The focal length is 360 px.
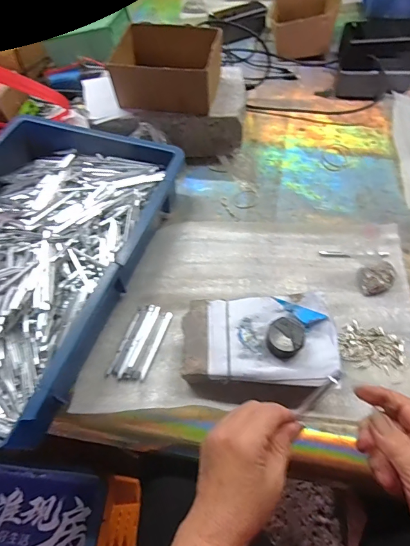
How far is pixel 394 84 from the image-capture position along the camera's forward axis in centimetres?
61.6

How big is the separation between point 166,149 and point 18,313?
0.292 m

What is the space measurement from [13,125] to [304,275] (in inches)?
18.82

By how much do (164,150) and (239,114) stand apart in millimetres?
134

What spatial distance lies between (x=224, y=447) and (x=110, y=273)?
0.720 ft

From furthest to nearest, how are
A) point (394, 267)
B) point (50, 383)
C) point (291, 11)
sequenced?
point (291, 11)
point (394, 267)
point (50, 383)

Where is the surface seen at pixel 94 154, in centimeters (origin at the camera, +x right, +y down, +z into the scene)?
(-17.0, -18.1, 55.0)

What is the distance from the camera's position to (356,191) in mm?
555

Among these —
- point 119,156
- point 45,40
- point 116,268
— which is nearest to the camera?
point 116,268

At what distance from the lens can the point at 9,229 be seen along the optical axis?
0.471 meters

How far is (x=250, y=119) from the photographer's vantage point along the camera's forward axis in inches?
26.13

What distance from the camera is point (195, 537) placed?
0.846 ft

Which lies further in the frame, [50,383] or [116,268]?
[116,268]

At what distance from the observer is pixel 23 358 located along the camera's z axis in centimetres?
42.0

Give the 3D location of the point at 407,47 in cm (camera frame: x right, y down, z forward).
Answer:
(35.8, -39.9, 63.7)

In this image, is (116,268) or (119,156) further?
(119,156)

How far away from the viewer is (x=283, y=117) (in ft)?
2.127

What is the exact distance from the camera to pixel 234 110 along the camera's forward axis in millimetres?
551

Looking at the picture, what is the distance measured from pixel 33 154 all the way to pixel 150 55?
0.241m

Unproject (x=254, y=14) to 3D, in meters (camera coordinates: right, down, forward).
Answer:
(0.107, -0.554, 0.770)

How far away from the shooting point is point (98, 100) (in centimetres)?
55.3

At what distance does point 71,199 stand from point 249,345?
0.323 meters

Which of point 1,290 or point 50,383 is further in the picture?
point 1,290
